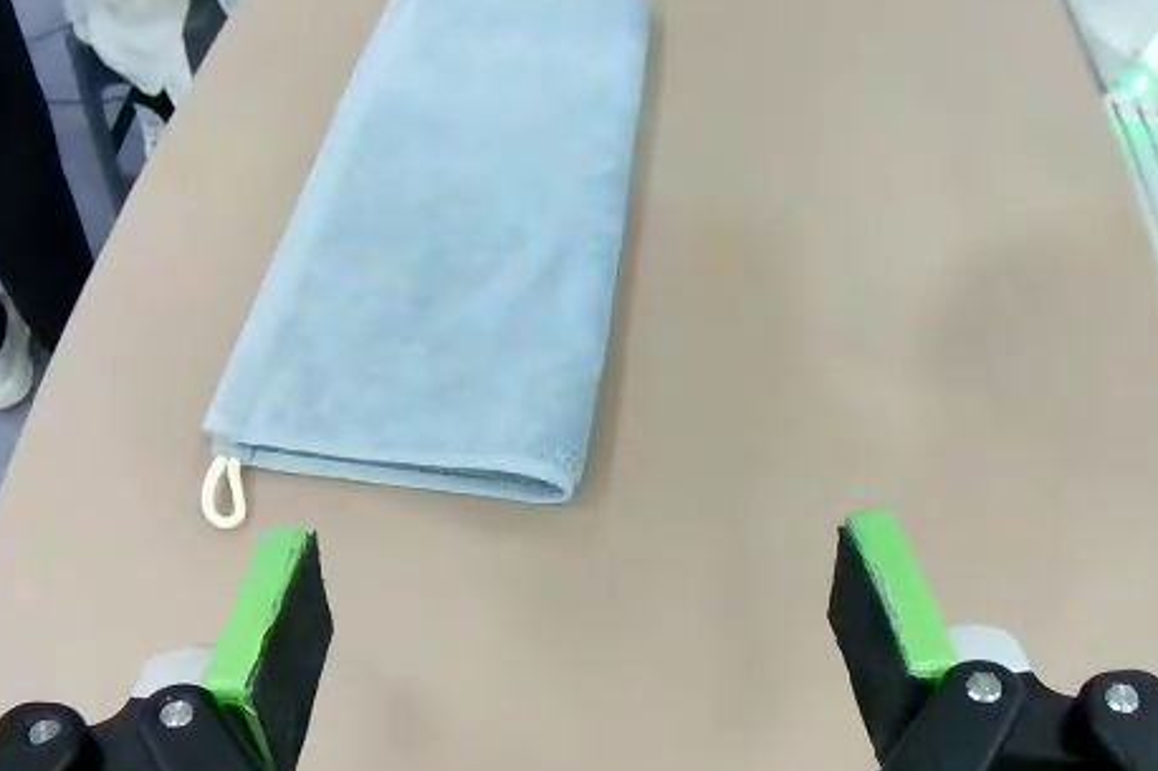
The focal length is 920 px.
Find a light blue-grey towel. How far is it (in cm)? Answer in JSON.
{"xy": [420, 345], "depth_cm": 42.9}
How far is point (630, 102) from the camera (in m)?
0.525
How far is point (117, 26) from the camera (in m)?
1.268
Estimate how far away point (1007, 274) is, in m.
0.464
